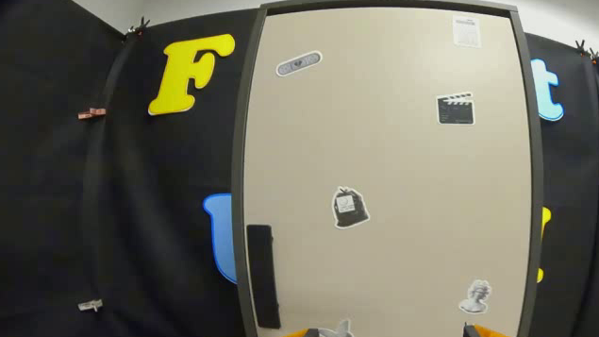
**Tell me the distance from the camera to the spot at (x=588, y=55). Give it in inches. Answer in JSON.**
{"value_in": 30.5}

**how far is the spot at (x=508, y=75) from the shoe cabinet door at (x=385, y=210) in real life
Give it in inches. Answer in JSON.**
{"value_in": 9.9}

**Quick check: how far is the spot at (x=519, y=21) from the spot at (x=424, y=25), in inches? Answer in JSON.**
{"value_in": 5.7}

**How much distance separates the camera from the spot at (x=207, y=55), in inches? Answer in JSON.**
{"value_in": 37.7}

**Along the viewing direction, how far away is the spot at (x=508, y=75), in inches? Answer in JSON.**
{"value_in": 12.0}

